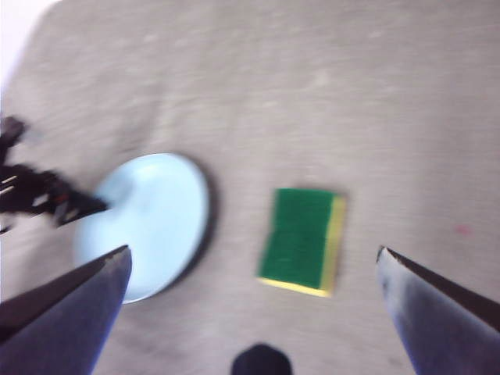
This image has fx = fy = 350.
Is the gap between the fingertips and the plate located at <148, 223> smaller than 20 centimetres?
no

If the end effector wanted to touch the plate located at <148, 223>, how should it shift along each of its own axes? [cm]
left 14.4 centimetres, then down 14.6 centimetres, then forward 30.9 centimetres

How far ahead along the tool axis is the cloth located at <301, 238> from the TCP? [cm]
about 19.6 centimetres

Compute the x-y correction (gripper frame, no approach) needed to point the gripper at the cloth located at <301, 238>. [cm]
right 4.7 centimetres, then down 10.5 centimetres

